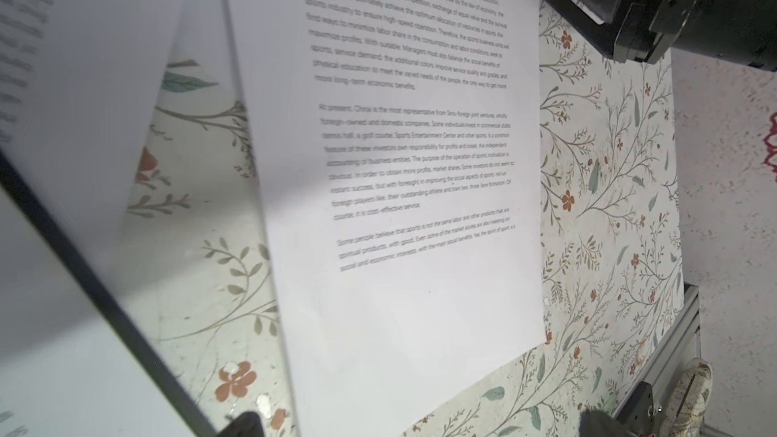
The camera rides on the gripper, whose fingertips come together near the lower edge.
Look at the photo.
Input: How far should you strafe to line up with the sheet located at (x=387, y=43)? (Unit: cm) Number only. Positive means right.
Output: -1.9
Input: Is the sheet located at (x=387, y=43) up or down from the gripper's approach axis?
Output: up
